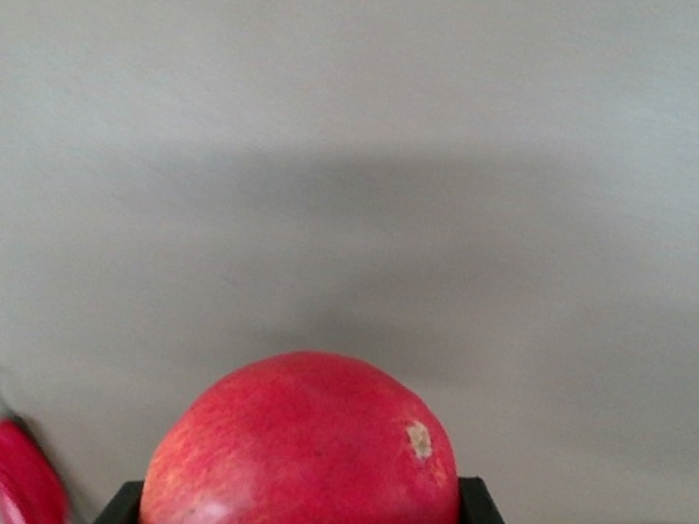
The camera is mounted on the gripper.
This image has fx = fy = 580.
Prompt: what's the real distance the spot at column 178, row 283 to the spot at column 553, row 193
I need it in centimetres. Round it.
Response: That's roughly 21 cm.

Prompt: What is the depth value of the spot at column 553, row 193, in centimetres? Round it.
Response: About 26 cm.

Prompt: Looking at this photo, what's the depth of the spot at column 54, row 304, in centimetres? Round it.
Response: The depth is 37 cm.

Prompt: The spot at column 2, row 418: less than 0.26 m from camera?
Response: nope

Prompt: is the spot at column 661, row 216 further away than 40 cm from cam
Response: nope

